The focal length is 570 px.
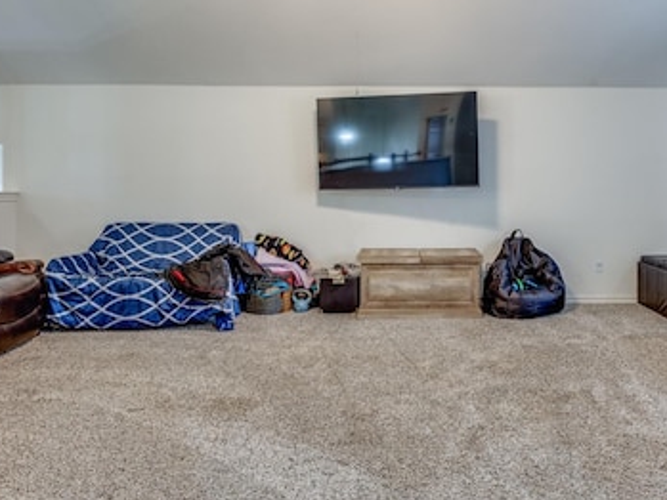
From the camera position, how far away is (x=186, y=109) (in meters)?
5.65

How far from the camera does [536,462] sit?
7.51ft

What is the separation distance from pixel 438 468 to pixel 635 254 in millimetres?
3800

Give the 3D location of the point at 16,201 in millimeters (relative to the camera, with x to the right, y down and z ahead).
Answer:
(-2930, -499, 5944)

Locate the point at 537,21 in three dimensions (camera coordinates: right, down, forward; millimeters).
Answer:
(1701, -1906, 4374)

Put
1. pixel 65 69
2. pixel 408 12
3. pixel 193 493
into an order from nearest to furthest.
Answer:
1. pixel 193 493
2. pixel 408 12
3. pixel 65 69

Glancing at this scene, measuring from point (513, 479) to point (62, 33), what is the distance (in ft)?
16.3

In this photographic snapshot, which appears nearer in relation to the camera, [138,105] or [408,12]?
[408,12]

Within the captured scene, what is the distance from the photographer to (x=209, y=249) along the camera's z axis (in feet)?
17.6

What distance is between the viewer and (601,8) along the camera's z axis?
417 centimetres

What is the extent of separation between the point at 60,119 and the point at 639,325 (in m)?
5.54

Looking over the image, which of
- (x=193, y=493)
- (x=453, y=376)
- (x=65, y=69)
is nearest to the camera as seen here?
(x=193, y=493)

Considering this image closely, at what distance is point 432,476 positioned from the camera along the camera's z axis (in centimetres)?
226

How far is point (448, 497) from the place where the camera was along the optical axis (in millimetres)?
2110

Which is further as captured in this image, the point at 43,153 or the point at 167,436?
the point at 43,153

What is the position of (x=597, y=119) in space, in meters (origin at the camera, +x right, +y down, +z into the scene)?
(2.53, -1.25, 5.02)

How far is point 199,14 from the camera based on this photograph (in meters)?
4.73

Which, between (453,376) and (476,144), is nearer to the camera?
(453,376)

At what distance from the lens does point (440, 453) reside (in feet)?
7.99

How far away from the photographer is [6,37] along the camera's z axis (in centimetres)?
523

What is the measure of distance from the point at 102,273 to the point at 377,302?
2327mm

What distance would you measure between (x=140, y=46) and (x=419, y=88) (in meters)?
2.49

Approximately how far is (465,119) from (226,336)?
264cm
